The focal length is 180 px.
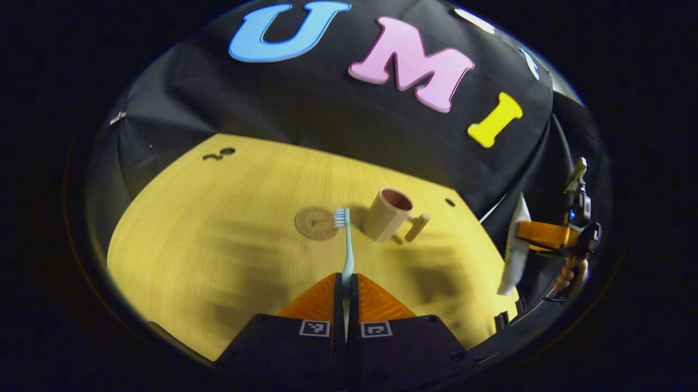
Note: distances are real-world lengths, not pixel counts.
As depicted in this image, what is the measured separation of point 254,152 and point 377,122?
0.402 meters

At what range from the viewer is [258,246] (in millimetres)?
260

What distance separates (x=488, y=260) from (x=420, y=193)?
0.394 m

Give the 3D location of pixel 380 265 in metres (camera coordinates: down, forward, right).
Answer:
(0.140, 0.305, 0.062)

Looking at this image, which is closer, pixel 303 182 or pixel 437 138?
pixel 303 182

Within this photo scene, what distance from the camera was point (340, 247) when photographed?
31.5cm

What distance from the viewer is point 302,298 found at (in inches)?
3.65

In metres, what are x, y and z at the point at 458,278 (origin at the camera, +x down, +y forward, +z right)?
(0.221, 0.329, 0.276)

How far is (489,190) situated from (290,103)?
1.028 meters

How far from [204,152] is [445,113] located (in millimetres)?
801

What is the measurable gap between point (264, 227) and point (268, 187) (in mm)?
132

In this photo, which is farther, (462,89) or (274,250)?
(462,89)

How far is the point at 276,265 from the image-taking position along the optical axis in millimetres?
246

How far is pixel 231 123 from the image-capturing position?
1.450ft

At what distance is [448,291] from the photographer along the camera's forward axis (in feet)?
0.944

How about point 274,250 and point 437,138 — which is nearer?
point 274,250

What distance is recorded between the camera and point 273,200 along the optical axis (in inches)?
14.00

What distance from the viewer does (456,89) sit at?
1.210 ft

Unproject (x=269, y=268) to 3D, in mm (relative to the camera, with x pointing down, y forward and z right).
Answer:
(122, 237, -125)

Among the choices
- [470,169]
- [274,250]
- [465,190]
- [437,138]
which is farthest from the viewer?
[465,190]

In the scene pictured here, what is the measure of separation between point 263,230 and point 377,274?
226 mm

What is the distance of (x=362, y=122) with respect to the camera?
0.495 m

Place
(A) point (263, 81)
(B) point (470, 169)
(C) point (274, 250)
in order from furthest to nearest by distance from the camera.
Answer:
(B) point (470, 169)
(A) point (263, 81)
(C) point (274, 250)
